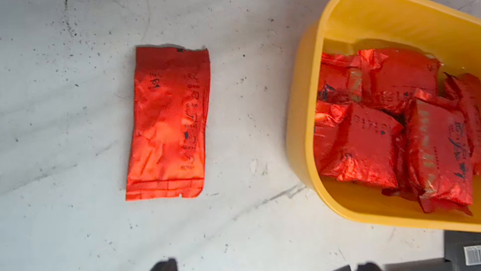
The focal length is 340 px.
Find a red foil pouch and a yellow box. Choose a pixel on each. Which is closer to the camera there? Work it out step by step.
Red foil pouch: at (170, 99), depth: about 24.1 cm
Yellow box: at (372, 16), depth: about 29.0 cm
Compare the depths: 24.1 < 29.0
Closer: red foil pouch
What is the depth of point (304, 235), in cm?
28.3
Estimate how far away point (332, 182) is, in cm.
26.7
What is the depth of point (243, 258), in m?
0.264
